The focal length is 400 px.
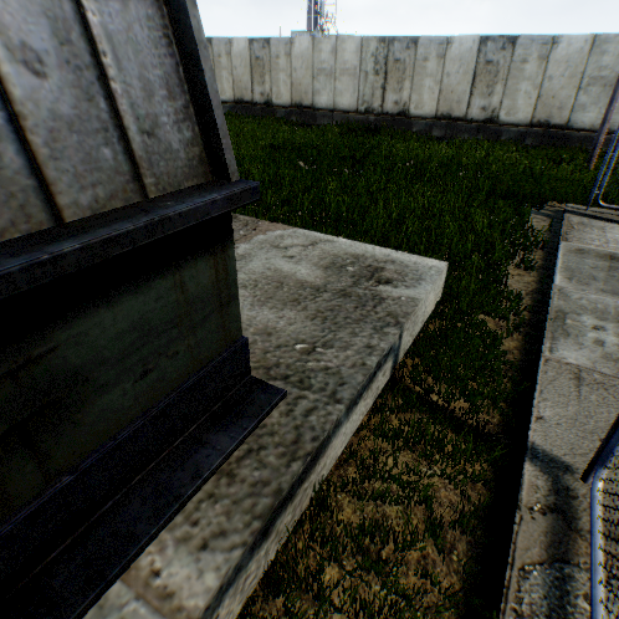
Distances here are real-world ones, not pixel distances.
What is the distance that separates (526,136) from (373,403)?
16224 mm

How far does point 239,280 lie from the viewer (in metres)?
4.53

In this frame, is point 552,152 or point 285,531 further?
point 552,152

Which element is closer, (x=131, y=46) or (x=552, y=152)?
(x=131, y=46)

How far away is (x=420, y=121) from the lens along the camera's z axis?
17321 millimetres

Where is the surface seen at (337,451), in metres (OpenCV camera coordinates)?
(0.22, 1.09, 3.04)

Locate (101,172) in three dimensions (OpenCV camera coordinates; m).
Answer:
(-0.90, -0.60, 1.74)

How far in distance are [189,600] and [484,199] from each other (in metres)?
9.30

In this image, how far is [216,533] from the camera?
2.09m

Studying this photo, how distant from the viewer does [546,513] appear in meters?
2.73

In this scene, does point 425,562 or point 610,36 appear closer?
point 425,562

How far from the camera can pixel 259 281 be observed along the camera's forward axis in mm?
4510

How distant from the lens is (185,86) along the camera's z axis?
2.07 metres

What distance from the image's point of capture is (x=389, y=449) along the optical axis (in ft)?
11.1

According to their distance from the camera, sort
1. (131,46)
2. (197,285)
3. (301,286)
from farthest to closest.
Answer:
1. (301,286)
2. (197,285)
3. (131,46)

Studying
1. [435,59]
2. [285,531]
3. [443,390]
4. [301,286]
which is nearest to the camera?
[285,531]

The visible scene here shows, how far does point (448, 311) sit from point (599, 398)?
5.95ft

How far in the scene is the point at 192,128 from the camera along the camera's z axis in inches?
83.6

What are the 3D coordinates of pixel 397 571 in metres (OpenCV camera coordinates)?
(0.52, 1.55, 2.35)

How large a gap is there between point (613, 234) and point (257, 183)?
313 inches

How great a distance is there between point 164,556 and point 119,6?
8.43 feet

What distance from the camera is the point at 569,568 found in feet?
7.96

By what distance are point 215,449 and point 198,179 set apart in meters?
1.62
